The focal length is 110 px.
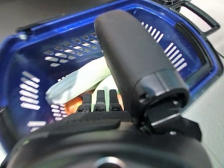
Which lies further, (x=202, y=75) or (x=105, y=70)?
(x=105, y=70)

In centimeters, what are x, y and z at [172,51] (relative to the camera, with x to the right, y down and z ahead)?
(18.7, -9.6, 32.4)

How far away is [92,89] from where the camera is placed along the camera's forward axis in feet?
1.241

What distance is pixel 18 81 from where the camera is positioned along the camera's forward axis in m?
0.228

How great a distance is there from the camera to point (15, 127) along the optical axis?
0.171 metres

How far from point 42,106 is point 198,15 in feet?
1.719

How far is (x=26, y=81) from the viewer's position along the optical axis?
0.253m

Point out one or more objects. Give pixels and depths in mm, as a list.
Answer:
- cabbage (80, 82): 339 mm

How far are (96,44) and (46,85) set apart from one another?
7.99 inches

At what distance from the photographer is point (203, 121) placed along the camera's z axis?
1.651ft

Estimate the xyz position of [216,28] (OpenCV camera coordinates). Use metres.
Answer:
(0.305, -0.157, 0.300)

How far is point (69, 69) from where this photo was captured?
1.223 feet

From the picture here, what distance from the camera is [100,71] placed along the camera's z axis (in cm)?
37.0

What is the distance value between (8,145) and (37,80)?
0.184 meters

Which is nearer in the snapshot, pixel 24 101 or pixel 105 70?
pixel 24 101

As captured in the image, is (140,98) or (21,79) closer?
(140,98)

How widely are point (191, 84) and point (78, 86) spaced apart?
29.4cm

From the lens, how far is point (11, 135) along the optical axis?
0.513 ft
